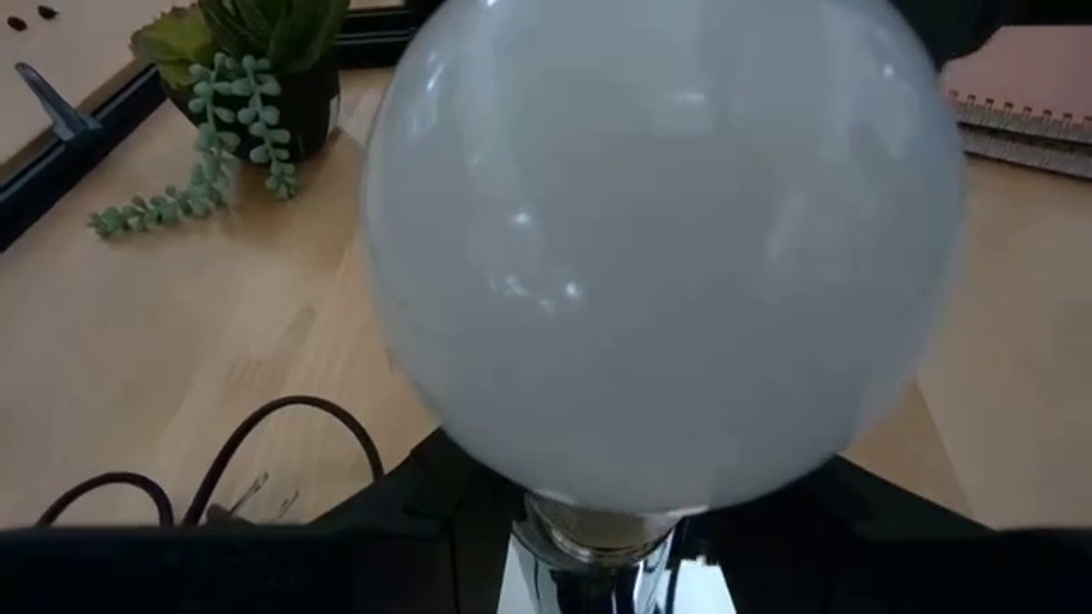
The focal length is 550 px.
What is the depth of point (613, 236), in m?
0.052
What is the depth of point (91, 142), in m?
0.363
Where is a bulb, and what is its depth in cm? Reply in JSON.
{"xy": [666, 239], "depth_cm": 5.1}
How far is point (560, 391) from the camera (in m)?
0.055
